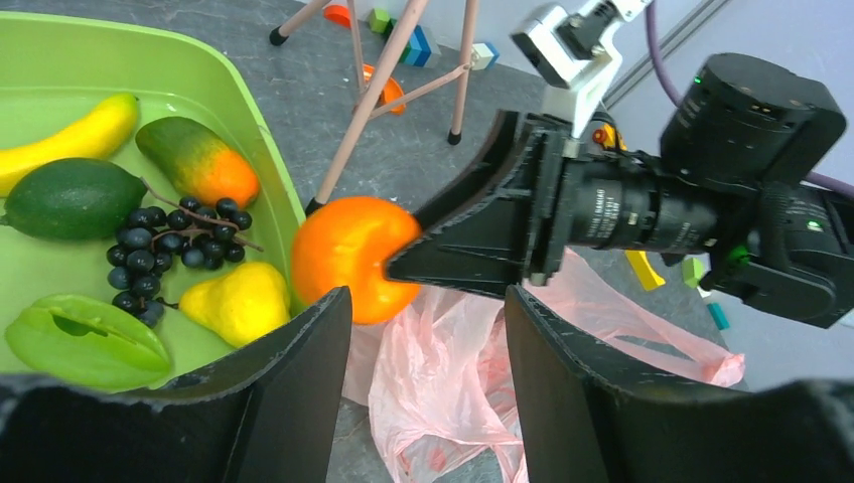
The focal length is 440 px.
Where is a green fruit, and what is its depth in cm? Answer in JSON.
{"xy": [73, 200], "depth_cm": 32.2}
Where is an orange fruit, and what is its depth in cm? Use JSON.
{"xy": [360, 228], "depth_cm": 23.6}
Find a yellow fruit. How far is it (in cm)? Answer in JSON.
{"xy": [96, 135], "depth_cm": 37.8}
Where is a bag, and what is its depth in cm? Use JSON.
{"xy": [428, 377], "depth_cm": 33.4}
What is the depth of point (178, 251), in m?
0.369
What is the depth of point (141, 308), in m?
0.338
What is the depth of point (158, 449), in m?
0.049
